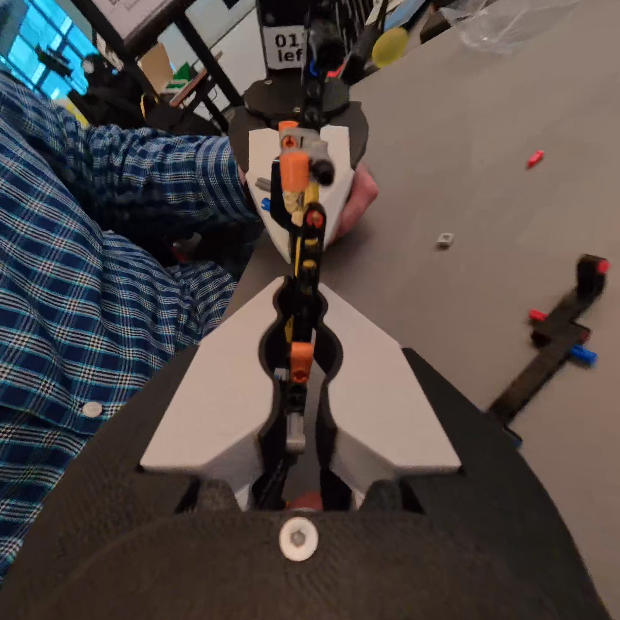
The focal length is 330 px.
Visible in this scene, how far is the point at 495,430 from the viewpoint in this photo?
0.072 meters

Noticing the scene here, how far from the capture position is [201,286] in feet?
1.239

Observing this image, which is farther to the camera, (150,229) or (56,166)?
(150,229)

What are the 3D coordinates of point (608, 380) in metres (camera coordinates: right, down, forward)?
(0.120, 0.028, 0.135)

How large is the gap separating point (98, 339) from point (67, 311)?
29mm

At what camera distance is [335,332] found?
10.0cm

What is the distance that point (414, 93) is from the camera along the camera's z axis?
387 mm

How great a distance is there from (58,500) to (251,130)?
21.7cm

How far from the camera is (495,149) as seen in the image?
254 mm

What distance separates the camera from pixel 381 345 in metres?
0.095

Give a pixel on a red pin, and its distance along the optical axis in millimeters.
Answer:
(536,159), 220 millimeters

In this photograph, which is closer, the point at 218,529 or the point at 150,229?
the point at 218,529

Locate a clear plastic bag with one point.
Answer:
[503,26]

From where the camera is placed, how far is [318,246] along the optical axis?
0.106 meters

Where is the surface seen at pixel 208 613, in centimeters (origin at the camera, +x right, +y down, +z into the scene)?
(-1.3, 3.9, 4.1)

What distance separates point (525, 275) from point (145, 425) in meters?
0.193

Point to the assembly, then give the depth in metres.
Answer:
[307,245], 0.104 metres

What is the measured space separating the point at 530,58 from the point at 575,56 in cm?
4.3

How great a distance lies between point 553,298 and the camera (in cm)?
16.5
